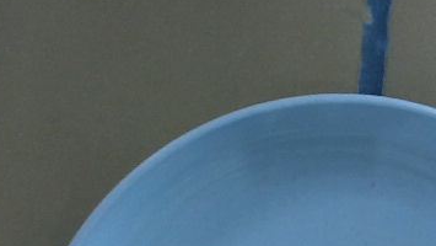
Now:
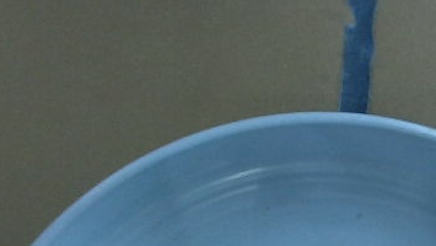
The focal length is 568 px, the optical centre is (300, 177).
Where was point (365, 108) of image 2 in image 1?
[380, 92]
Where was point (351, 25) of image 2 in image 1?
[369, 21]
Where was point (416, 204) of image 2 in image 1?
[422, 175]
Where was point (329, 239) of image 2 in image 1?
[347, 204]
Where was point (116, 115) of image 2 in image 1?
[167, 98]
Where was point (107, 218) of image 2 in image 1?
[162, 181]
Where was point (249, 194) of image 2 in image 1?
[280, 165]
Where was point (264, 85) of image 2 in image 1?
[293, 73]
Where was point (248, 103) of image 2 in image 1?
[279, 89]
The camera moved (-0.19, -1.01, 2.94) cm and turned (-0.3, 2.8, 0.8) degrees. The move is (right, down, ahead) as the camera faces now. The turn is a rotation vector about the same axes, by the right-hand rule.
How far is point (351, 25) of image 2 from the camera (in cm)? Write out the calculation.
In image 1: (369, 21)
Lens distortion: small
Without the rotation = (369, 21) rotated by (0.3, -2.8, -0.8) degrees = (339, 18)
Shift in x = 339 − 351 = -12 px
Pixels from centre = 339 − 300 = 39 px
Depth = (focal length × move right − pixels from centre × move ahead) / shift = (568 × (-0.19) − 39 × 2.94) / (-12) = (-107.92 − 114.66) / (-12) = -222.58 / (-12) = 18.5 cm
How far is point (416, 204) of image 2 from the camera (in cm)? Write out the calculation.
In image 1: (422, 175)
Lens distortion: small
Without the rotation = (422, 175) rotated by (0.3, -2.8, -0.8) degrees = (393, 171)
Shift in y = 171 − 204 = -33 px
Pixels from centre = 171 − 177 = -6 px
Depth = (focal length × move down − pixels from centre × move ahead) / shift = (568 × (-1.01) − (-6) × 2.94) / (-33) = (-573.68 − (-17.64)) / (-33) = -556.04 / (-33) = 16.8 cm
